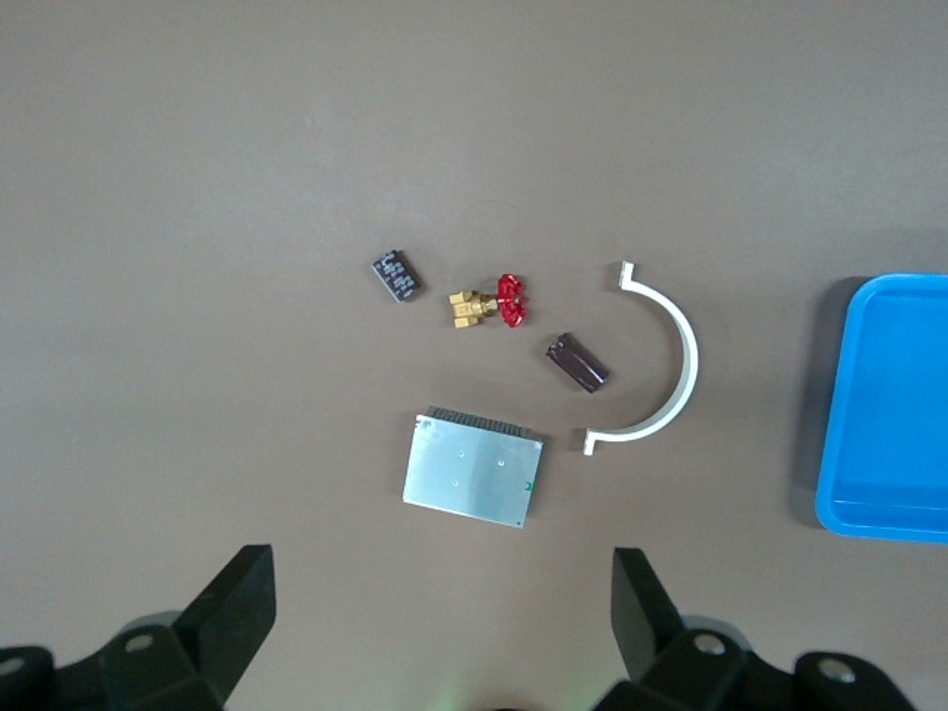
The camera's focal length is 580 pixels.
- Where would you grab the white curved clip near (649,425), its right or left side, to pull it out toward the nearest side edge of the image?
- Right.
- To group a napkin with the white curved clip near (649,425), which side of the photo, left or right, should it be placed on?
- Right.
